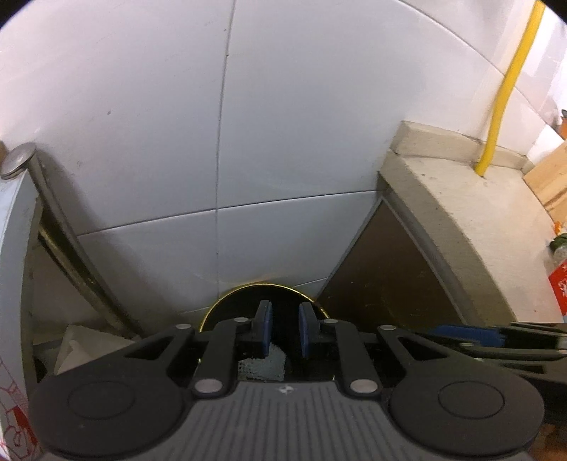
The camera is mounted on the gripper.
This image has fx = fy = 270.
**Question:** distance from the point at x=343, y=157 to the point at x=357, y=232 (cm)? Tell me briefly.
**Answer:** Straight line: 16.9 centimetres.

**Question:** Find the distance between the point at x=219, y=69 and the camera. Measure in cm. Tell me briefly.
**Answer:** Approximately 15.5 centimetres.

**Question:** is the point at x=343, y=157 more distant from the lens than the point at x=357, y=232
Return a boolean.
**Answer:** False

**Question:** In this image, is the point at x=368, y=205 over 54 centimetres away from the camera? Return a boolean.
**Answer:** False

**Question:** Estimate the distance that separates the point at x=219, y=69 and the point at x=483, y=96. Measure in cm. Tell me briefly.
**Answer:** 35.5 centimetres or so.

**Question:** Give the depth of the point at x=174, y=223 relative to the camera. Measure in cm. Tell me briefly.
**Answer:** 26.4 centimetres.

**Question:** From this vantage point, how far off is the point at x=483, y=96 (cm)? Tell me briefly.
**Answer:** 25.0 centimetres from the camera.

